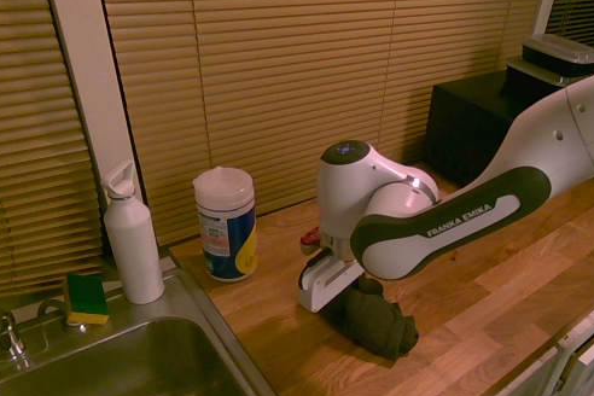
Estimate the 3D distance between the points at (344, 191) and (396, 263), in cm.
13.0
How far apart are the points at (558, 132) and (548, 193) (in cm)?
6.8
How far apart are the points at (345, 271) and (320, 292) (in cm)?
5.8
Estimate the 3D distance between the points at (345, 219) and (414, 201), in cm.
11.1
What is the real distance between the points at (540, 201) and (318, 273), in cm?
34.1
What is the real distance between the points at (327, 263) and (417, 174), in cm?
19.6
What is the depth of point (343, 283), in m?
0.792
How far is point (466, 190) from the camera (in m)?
0.565
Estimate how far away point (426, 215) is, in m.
0.578
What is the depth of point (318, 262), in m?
0.732
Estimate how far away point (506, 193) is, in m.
0.543
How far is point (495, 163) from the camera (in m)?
0.560
